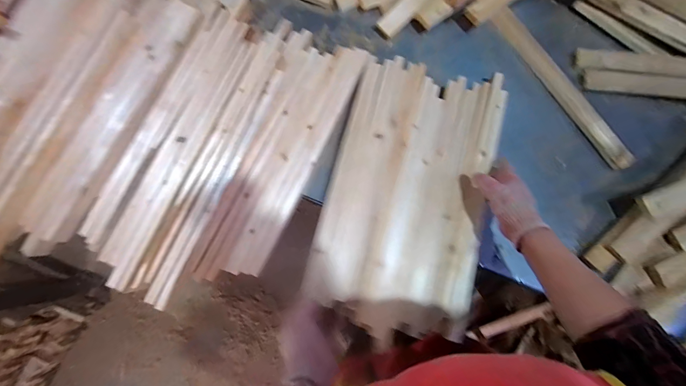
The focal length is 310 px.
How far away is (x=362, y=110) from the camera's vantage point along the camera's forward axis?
63.6 centimetres

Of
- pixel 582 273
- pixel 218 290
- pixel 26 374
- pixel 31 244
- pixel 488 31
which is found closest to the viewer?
pixel 582 273

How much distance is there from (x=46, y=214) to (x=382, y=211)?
0.58 meters

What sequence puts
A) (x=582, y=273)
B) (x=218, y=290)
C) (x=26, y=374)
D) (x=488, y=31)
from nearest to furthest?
(x=582, y=273) → (x=488, y=31) → (x=26, y=374) → (x=218, y=290)

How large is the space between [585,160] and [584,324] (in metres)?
0.43

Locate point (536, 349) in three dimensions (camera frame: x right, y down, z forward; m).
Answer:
(0.670, 0.540, 1.095)

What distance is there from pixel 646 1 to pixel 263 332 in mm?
1592

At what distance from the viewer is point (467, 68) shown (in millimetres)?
735

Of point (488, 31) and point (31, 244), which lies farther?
point (488, 31)

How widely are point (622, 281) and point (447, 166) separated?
427 mm

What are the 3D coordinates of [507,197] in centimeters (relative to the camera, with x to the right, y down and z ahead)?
(27.3, 0.8, 52.3)

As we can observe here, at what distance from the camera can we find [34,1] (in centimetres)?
52.5

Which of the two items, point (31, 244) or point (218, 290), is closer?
point (31, 244)

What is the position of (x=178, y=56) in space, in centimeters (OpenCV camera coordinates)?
(-32.1, -26.6, 60.9)

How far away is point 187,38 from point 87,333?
129.1 cm

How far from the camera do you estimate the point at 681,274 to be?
601 millimetres

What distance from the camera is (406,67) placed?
65.8 centimetres

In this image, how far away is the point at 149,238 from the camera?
536 mm

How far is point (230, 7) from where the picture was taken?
0.66 m

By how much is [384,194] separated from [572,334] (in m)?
0.35

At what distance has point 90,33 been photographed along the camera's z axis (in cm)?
55.7

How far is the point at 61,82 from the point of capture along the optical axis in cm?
54.0

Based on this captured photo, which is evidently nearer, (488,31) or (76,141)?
(76,141)
